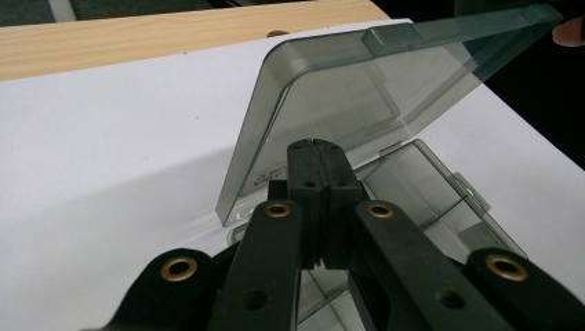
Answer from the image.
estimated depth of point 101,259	0.190 m.
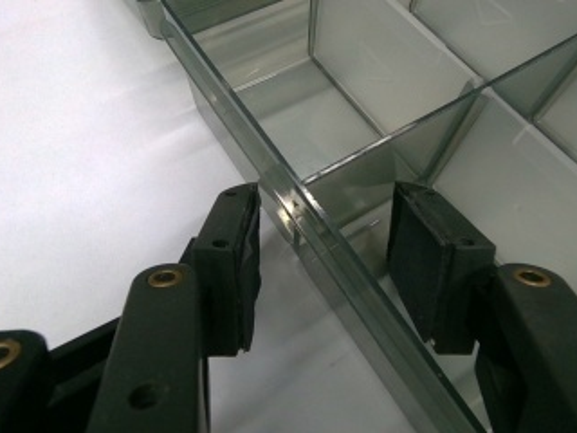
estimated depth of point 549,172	0.080 m.
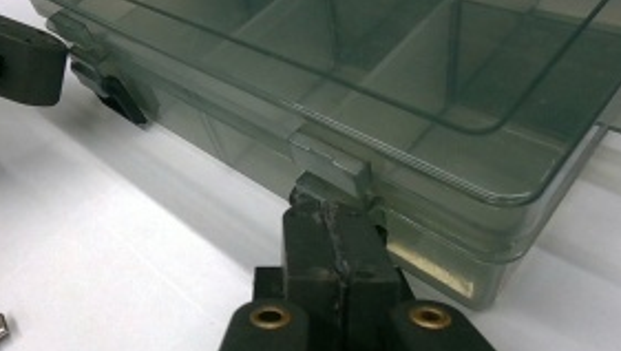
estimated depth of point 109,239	0.160 m.
